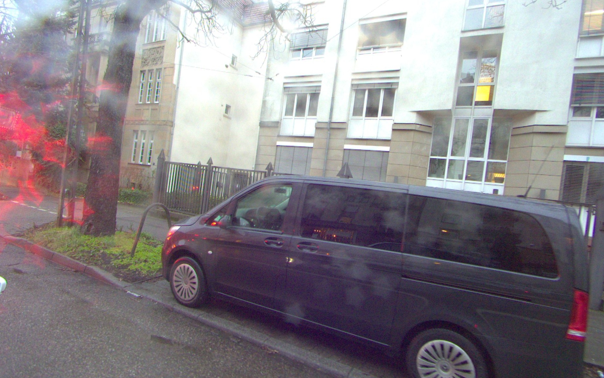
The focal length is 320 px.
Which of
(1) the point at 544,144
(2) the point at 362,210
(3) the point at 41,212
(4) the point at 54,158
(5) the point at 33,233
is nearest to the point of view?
(2) the point at 362,210

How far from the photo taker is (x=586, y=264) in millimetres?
2421

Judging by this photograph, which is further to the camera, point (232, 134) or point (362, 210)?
point (232, 134)

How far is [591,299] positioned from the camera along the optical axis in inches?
95.1

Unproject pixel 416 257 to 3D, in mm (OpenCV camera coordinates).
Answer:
(1035, 596, 2864)

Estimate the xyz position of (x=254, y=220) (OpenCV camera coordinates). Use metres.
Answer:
(-0.67, 0.44, 4.56)

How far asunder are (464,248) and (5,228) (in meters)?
9.59

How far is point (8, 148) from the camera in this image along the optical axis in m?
21.4

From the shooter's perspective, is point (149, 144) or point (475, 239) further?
point (149, 144)

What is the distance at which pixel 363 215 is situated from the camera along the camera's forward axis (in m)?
3.18

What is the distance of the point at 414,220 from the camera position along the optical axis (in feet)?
9.84

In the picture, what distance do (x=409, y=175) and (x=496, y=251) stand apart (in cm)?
1137

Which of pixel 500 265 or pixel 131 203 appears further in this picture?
pixel 131 203

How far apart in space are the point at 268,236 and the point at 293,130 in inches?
528

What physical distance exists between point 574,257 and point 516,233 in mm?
402

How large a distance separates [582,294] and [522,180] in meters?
11.2

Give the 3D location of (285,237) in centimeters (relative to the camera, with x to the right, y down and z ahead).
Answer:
(-18, 51, 351)

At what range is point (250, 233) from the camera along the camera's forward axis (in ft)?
12.6

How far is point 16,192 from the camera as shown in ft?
49.8

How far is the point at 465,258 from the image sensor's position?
2.72 metres

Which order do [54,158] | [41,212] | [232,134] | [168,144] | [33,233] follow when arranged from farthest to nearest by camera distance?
1. [232,134]
2. [168,144]
3. [54,158]
4. [41,212]
5. [33,233]

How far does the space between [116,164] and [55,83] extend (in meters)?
18.0

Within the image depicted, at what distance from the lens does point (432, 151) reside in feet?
45.8
